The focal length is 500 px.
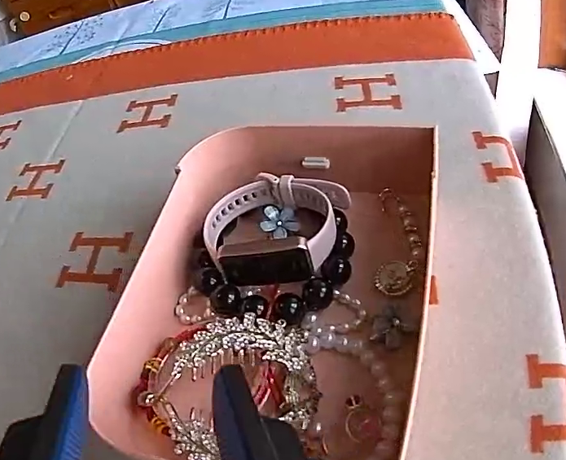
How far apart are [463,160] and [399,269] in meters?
0.094

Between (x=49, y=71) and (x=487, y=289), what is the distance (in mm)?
488

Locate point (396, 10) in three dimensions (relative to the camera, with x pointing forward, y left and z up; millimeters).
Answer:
(423, -114, 199)

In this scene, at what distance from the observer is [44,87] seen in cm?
47.2

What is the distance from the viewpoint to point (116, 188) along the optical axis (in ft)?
1.086

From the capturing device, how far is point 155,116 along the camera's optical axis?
382 millimetres

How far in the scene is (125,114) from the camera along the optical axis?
394 millimetres

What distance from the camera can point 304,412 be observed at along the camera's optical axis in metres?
0.196

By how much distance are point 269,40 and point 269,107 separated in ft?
0.339

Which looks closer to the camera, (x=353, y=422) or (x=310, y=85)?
(x=353, y=422)

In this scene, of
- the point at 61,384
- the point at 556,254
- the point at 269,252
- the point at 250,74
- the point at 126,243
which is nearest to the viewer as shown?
the point at 61,384

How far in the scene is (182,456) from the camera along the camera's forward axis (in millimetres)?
188

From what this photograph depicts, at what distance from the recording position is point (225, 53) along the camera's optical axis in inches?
16.68

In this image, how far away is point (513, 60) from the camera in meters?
0.726

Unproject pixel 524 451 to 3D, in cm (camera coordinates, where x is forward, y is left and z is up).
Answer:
(17.7, -10.7, -8.7)

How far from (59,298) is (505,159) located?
0.282m

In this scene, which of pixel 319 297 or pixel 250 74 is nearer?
pixel 319 297

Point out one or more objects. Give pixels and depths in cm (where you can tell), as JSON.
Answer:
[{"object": "pink watch", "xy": [270, 218], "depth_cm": 25.8}, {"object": "rhinestone hair comb", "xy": [250, 340], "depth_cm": 21.2}, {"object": "gold pendant", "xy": [397, 275], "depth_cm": 23.6}, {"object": "pearl string", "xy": [380, 381]}, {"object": "pink tray", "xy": [140, 295], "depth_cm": 21.8}, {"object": "black bead bracelet", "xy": [315, 293]}]
